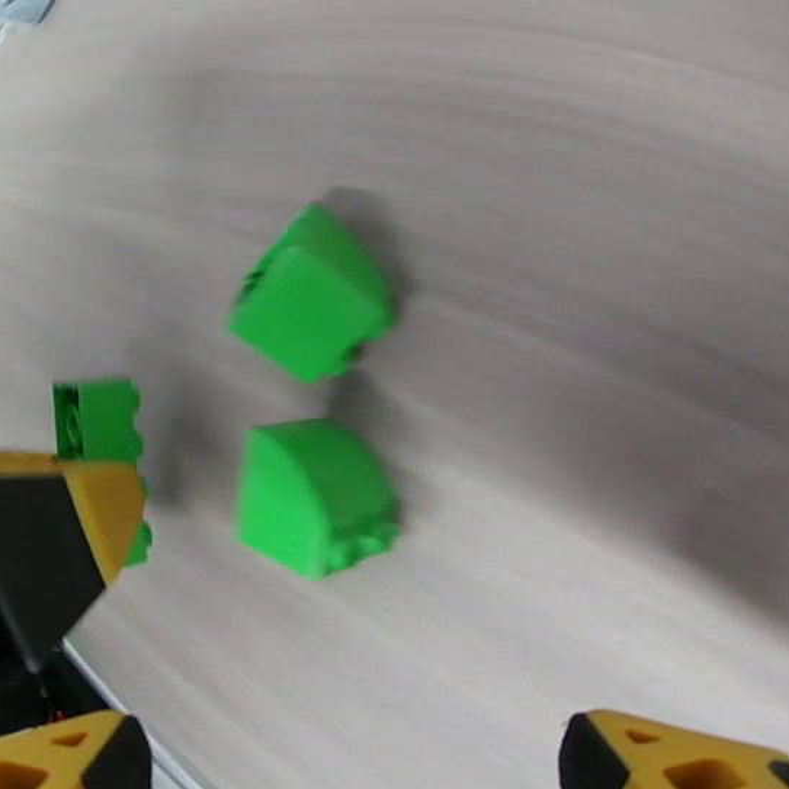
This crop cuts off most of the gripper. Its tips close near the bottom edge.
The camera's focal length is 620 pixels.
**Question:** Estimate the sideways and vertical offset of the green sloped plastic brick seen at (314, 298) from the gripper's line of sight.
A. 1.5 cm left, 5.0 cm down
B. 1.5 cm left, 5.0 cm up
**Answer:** B

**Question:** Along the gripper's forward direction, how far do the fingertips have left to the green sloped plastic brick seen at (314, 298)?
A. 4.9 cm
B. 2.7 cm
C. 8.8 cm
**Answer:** C

